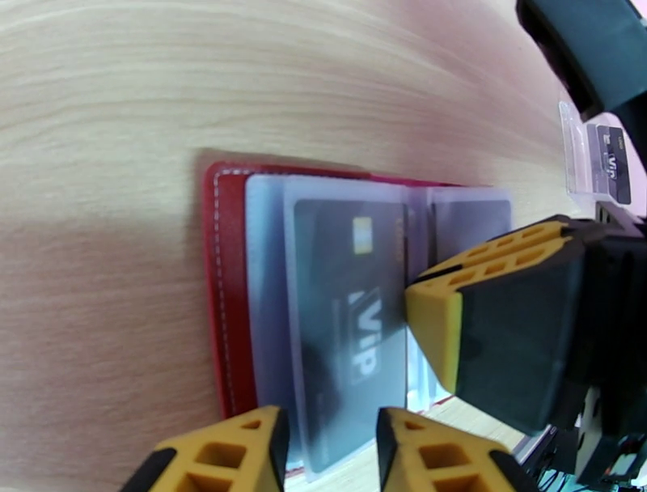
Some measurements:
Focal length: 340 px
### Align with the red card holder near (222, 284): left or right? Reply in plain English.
For alignment with the red card holder near (222, 284), the direction of travel is left.

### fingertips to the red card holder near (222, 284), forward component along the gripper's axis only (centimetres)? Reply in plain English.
Ignoring sideways offset, the red card holder near (222, 284) is ahead of the fingertips along the gripper's pointing direction by 1.9 cm.

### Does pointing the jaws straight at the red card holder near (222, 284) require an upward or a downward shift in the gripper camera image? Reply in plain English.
In the camera picture, the vertical way to aim at the red card holder near (222, 284) is up.

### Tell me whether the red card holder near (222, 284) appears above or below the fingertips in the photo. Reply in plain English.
The red card holder near (222, 284) appears above the fingertips in the photo.

